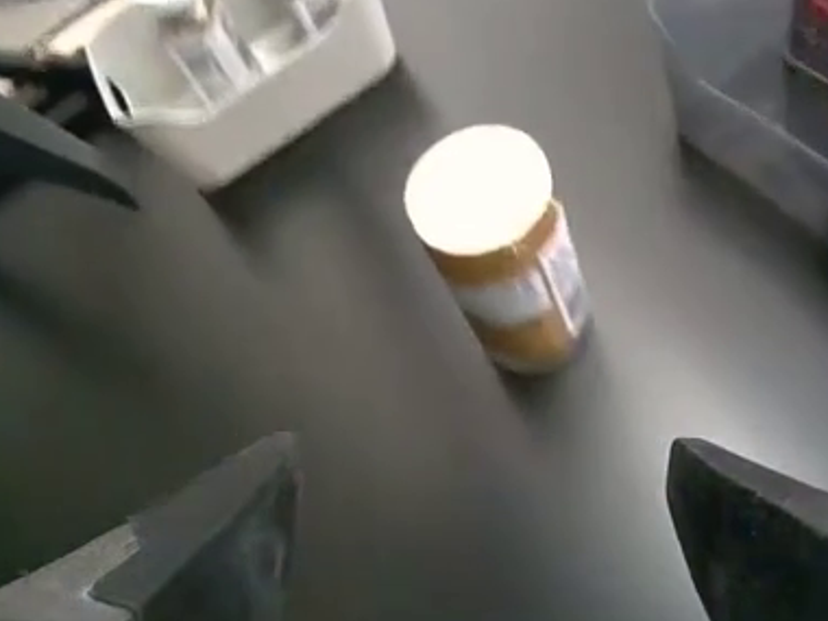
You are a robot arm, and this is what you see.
Do you know how wide the white-capped spice jar at (486, 216) is? A rough figure will do.
Answer: 5 centimetres.
I'd like the distance from the camera to the white-capped spice jar at (486, 216). A rough figure will do.
Answer: 27 centimetres.
